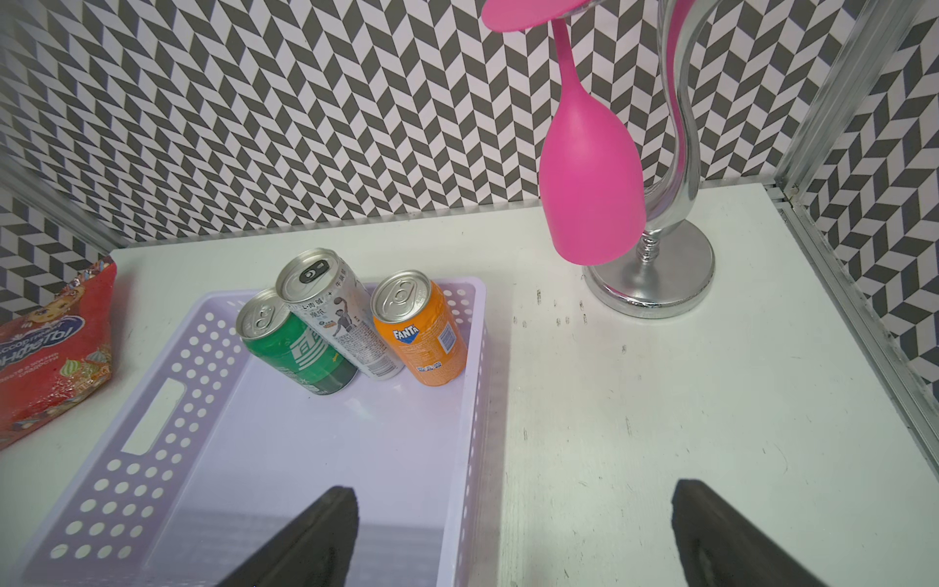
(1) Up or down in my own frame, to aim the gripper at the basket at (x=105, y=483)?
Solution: Go down.
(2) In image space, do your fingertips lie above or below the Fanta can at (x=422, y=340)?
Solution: The fingertips appear below the Fanta can at (x=422, y=340) in the photo.
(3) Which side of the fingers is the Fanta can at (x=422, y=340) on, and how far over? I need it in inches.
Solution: 2.6 in left, approximately.
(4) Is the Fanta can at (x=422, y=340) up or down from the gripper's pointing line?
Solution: The gripper should go down.
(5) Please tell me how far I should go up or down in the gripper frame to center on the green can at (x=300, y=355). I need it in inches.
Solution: It's 3.5 in down.
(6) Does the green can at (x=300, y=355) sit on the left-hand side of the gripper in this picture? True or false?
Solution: true
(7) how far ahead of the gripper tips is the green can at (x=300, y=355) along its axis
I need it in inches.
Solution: 7.7 in more.
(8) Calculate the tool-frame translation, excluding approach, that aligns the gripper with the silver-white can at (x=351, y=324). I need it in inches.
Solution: It's 5.2 in left and 2.3 in down.
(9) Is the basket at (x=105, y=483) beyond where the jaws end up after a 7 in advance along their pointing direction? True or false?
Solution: false
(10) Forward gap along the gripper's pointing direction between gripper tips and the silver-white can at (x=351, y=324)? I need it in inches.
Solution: About 7.7 in along the axis.
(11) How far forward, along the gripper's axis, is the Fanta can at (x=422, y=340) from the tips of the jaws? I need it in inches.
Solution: 7.2 in ahead.
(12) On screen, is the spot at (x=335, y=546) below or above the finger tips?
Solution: The spot at (x=335, y=546) appears below the finger tips in the picture.
